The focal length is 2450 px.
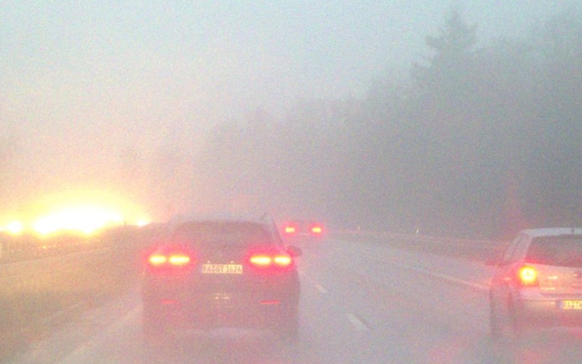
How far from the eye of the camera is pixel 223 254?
27473 millimetres

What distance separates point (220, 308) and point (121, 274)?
3.84 feet

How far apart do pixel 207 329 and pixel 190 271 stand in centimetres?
68

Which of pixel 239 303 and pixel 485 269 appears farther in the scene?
pixel 485 269

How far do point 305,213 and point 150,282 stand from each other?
6.23 ft

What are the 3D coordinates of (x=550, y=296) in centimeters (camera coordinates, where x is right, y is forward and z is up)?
(313, 2956, -137)

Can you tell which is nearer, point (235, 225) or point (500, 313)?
point (235, 225)

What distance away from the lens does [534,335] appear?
29.6 metres

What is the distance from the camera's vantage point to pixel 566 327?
97.1 feet

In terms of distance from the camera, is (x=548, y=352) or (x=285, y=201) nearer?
(x=285, y=201)

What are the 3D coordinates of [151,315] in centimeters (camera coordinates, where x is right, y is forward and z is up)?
(-157, 2745, -148)

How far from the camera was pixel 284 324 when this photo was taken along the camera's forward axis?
90.0ft

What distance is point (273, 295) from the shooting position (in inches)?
1081

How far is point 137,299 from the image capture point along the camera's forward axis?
27.5 meters

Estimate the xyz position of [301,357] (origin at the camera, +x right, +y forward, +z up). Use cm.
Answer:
(11, 2740, -194)

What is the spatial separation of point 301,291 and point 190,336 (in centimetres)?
135

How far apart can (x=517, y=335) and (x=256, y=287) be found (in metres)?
3.83

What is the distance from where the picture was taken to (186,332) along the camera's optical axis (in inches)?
1080

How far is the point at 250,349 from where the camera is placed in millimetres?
27294

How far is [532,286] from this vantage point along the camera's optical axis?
2964 centimetres

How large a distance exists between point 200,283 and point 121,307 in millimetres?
927
